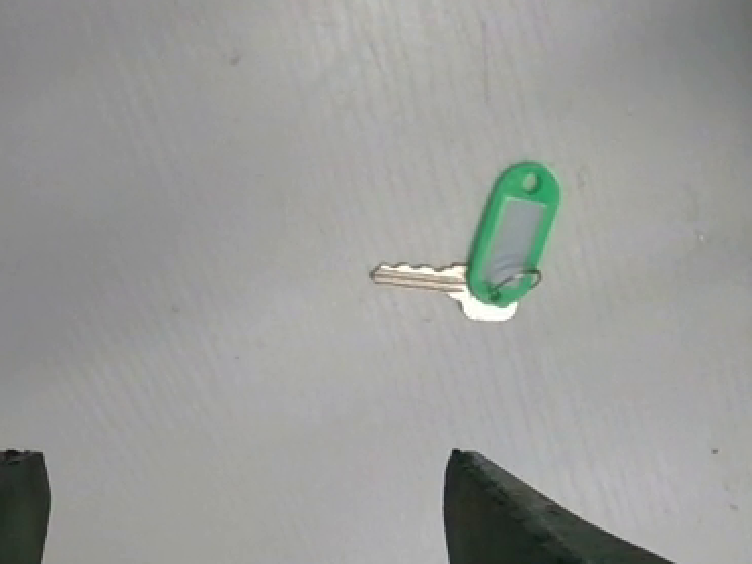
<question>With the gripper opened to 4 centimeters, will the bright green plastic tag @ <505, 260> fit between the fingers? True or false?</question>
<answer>True.</answer>
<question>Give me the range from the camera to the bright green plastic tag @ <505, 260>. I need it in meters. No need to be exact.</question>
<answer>0.30 meters.</answer>
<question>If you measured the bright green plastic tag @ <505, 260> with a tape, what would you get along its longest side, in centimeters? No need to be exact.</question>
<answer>5 centimeters.</answer>
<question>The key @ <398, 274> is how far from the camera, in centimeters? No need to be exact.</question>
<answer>30 centimeters.</answer>
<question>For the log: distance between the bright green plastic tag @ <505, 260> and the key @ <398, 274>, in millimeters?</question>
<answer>37 millimeters.</answer>
